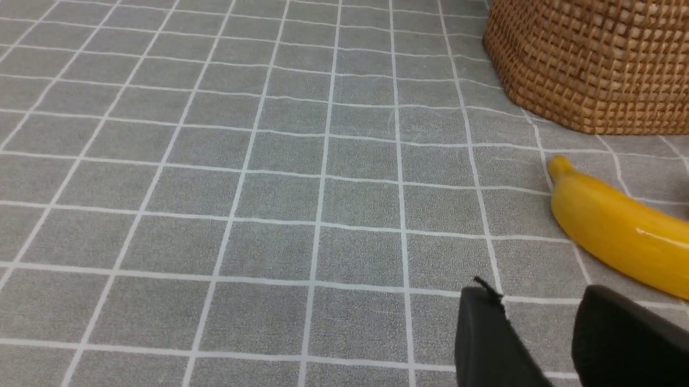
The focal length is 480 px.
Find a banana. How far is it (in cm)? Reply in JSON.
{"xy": [632, 235], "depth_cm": 23.9}
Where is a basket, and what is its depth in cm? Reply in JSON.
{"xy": [589, 55], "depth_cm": 30.8}
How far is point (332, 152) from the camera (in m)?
0.306
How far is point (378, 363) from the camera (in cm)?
21.0
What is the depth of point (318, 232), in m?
0.259
